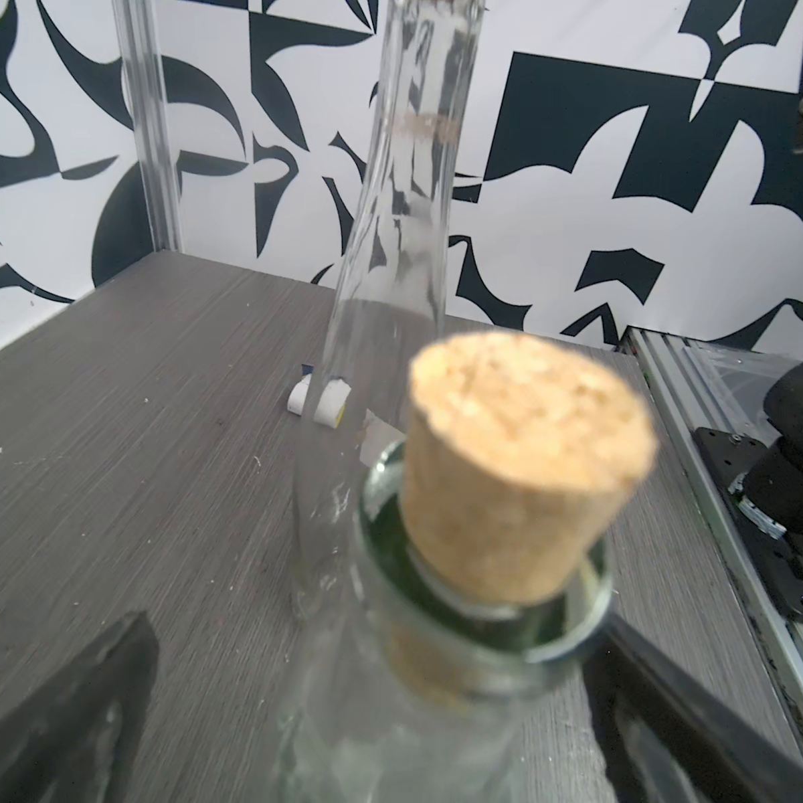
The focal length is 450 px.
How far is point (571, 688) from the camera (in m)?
0.28
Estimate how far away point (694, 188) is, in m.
0.54
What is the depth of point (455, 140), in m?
0.14
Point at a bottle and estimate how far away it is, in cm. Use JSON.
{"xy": [391, 294], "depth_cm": 16.4}
